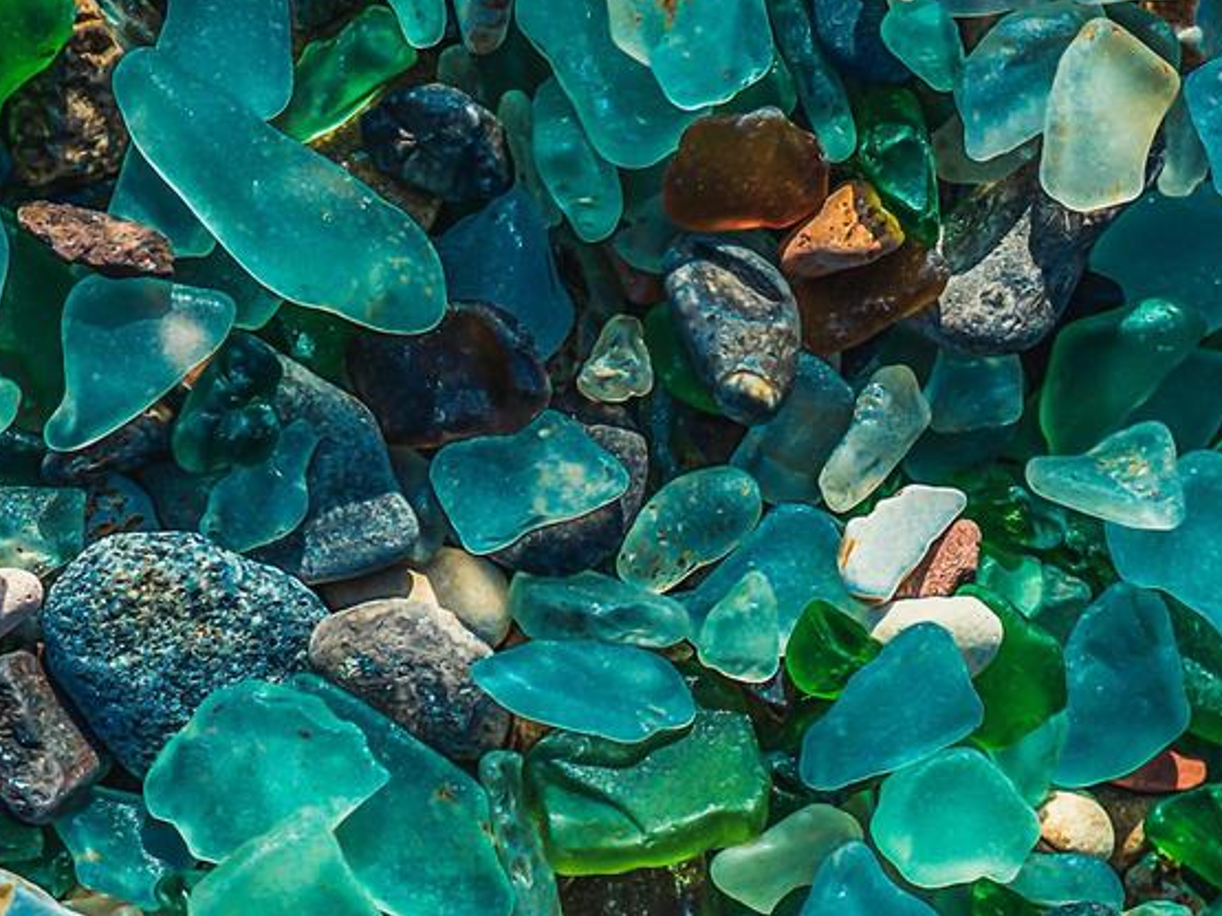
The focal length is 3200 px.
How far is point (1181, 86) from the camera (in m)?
0.23
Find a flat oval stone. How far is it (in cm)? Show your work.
Position in the image: (166, 633)
Opposite edges: (49, 666), (318, 597)
Size in the image = sqrt((318 - 49)^2 + (666 - 597)^2) = 278 px
Actual size: about 1.9 cm
Distance from the camera = focal length * actual size / size in the image = 3200 * 1.9 / 278 = 21.9 cm
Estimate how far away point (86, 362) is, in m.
0.21
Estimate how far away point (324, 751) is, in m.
0.21
